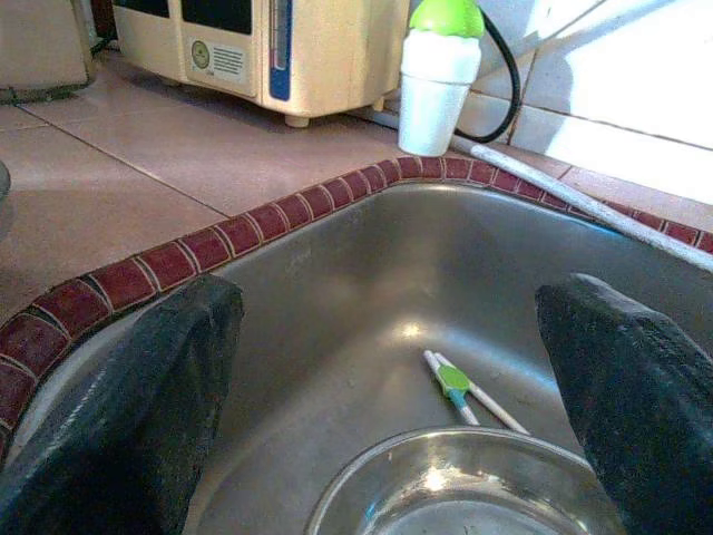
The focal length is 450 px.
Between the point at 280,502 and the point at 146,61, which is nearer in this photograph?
the point at 280,502

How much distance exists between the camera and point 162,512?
6.4cm

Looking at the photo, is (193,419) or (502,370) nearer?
(193,419)

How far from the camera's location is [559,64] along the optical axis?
1.137 feet

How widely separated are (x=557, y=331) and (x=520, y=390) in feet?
0.874

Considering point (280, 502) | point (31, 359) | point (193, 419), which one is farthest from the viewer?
point (280, 502)

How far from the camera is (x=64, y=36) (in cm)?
31.9

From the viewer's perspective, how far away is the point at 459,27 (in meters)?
0.281

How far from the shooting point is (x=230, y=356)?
0.292 feet

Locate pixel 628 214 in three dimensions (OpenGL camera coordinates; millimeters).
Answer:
(176, 30, -289)

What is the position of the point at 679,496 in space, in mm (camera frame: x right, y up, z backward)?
(43, -32, -60)

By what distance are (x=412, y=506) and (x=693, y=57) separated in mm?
338

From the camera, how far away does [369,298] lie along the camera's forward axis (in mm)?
323

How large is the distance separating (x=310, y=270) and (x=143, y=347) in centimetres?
19.4

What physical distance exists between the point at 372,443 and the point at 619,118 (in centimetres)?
29.9

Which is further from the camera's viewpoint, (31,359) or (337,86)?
(337,86)

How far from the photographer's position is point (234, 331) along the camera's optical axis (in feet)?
0.298

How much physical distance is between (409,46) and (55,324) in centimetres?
26.1

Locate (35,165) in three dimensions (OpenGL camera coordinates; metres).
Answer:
(-0.175, 0.051, -0.242)

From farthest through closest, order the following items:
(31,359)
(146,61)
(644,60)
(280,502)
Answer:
(146,61) > (644,60) > (280,502) > (31,359)

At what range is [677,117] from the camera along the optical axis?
1.046 ft

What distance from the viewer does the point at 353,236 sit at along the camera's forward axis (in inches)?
11.26

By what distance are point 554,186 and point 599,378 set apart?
25.1cm
